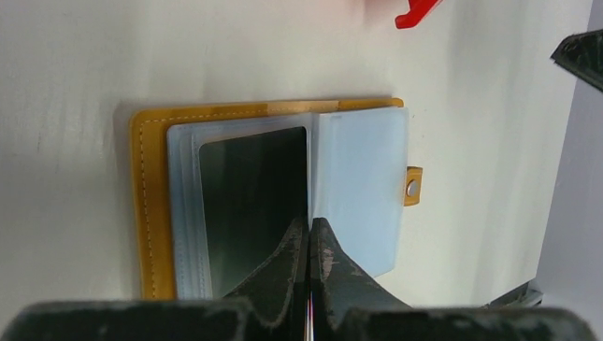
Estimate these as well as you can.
What is the depth value of the spot at (x=236, y=197)? Tell me briefly. 149 mm.
If I'm looking through this camera, how far away is the spot at (x=183, y=144)? Tell me briefly. About 133 mm.
How far is the spot at (x=148, y=88) from me, looking through this camera? Answer in a sentence. It's roughly 131 mm from the lens.
Say the depth of the spot at (x=345, y=231). Tell me briefly. Roughly 201 mm from the viewpoint.
Guess how far the spot at (x=391, y=281) is from the lens. Answer in a sentence. I'd say 270 mm.
Given 320 mm, is the spot at (x=379, y=30) nearer the camera than that? Answer yes or no. yes
The spot at (x=391, y=281) from the spot at (x=188, y=242), distance? Tell me briefly. 172 mm or so.
